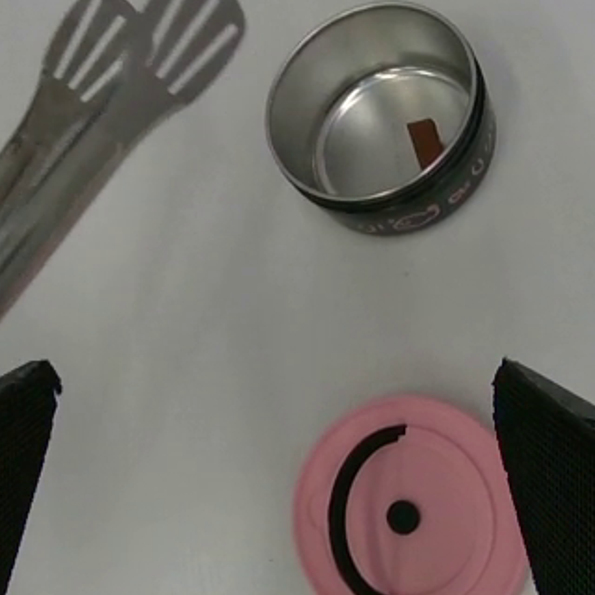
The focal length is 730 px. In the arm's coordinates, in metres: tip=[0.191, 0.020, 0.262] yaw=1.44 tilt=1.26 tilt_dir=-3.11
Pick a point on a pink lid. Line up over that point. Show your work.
Pink lid: pixel (408, 538)
Spot straight below the gripper: (494, 468)
Offset right in the picture ≈ -0.042 m
Offset up in the picture ≈ -0.033 m
Picture right, in the arm's axes = (cos(yaw), sin(yaw)) = (cos(1.44), sin(1.44)) = (0.130, 0.991)
Picture up, in the arm's axes = (-sin(yaw), cos(yaw)) = (-0.991, 0.130)
Move = offset right × picture right + offset up × picture up = -0.042 × (0.130, 0.991) + (-0.033) × (-0.991, 0.130) = (0.027, -0.046) m
New position = tip + move = (0.191, 0.020) + (0.027, -0.046) = (0.218, -0.026) m
Length of the move = √(0.027² + (-0.046)²) = 0.053 m
Lined up before the move (within 0.02 m)? 0.053 ≥ 0.02, so no
